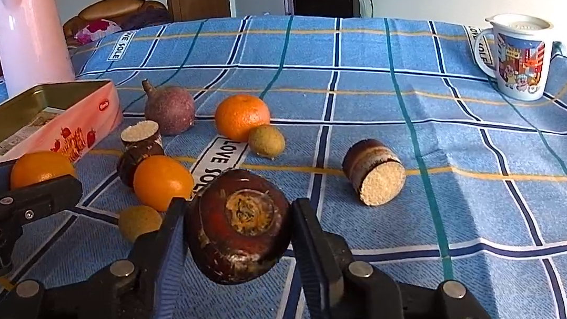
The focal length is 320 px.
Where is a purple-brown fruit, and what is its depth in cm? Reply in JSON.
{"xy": [238, 227], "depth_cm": 10.1}
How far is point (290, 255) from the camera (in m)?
0.161
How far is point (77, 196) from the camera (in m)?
0.158
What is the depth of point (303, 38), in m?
0.475
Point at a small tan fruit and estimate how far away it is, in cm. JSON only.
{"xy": [267, 141], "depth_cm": 24.5}
